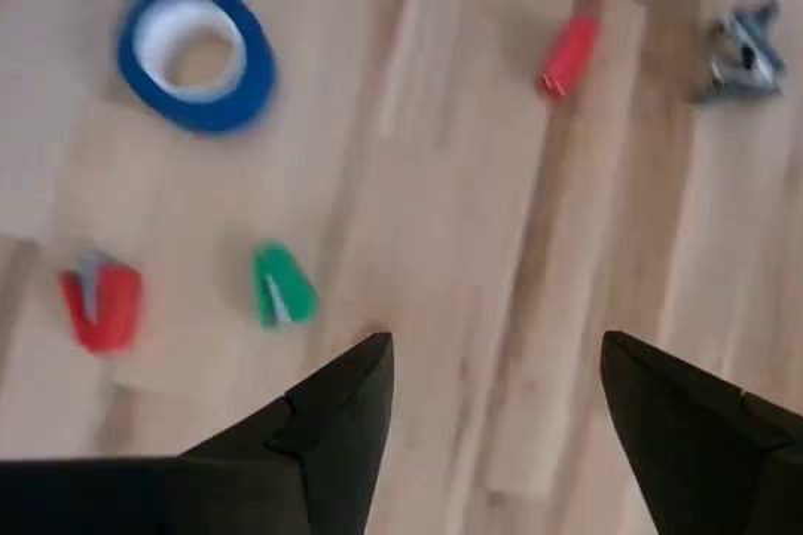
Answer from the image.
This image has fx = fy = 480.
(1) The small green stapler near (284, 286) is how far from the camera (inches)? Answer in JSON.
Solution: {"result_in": 9}
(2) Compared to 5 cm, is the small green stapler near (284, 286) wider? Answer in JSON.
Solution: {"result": false}
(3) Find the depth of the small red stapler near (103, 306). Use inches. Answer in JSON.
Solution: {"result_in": 8}
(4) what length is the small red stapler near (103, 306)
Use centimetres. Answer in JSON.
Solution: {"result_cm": 4}
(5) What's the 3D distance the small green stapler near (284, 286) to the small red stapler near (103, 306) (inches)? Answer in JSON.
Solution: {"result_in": 3}
